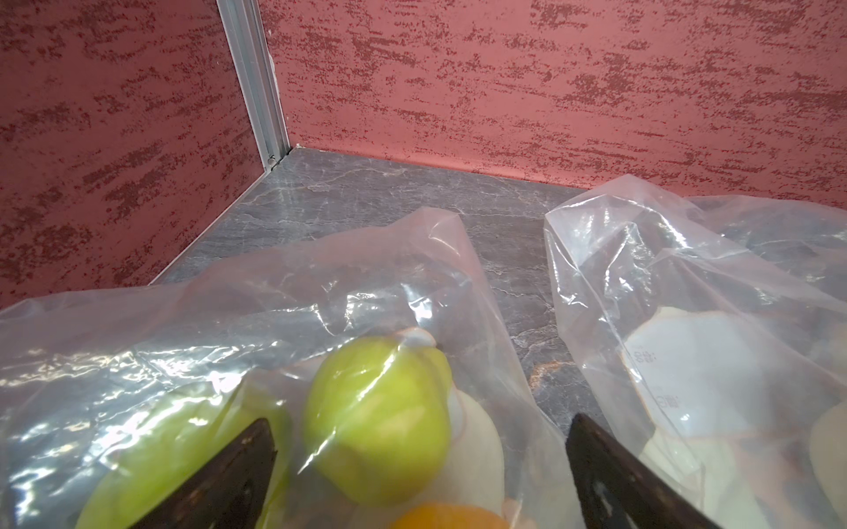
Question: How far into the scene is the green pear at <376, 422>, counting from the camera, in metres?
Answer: 0.128 metres.

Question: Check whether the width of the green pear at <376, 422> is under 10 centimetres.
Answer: Yes.

